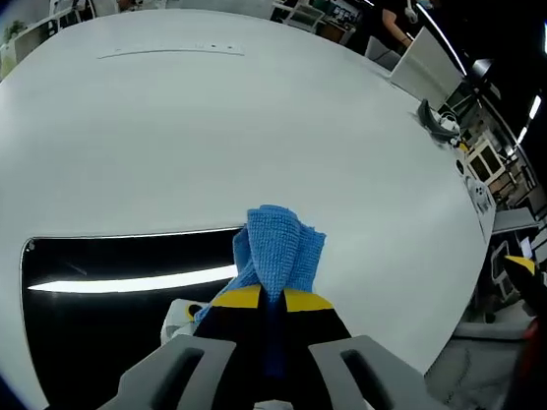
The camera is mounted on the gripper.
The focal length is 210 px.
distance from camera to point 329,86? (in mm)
Approximately 390 mm.

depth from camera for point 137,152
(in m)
Approximately 0.157 m.

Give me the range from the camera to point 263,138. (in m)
Approximately 0.219 m.

